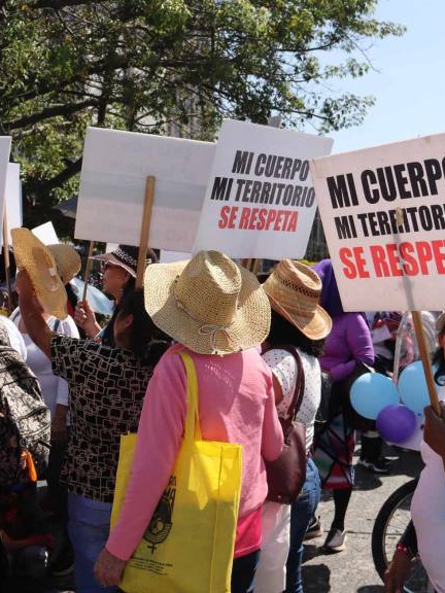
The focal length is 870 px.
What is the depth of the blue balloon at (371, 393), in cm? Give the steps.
Endpoints: (353, 408), (392, 380)
Actual size: about 30.7 cm
Size in pixels = sqrt((392 - 353)^2 + (408 - 380)^2) = 48 px
Distance from the camera = focal length * actual size / size in pixels = 870 * 30.7 / 48 = 556.4 cm
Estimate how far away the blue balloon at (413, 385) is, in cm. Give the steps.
Endpoints: (409, 363), (419, 416)
Actual size: about 33.6 cm
Size in pixels = sqrt((419 - 409)^2 + (416 - 363)^2) = 54 px
Distance from the camera = focal length * actual size / size in pixels = 870 * 33.6 / 54 = 541.3 cm
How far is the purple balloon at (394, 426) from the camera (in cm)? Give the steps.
Endpoints: (375, 424), (418, 424)
Actual size: about 27.1 cm
Size in pixels = 418 - 375 = 43 px
Distance from the camera = focal length * actual size / size in pixels = 870 * 27.1 / 43 = 548.3 cm
